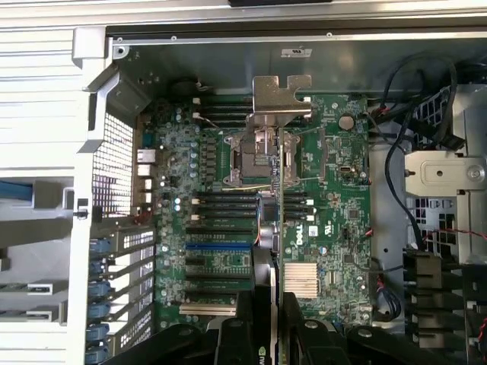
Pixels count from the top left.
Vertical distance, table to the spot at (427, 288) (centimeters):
8.1
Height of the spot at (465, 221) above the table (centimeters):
8.7
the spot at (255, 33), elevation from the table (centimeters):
16.0
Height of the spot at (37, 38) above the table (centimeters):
0.0
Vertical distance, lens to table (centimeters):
40.9
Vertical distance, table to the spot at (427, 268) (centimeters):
8.1
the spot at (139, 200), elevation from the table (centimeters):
3.2
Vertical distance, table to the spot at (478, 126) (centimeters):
8.4
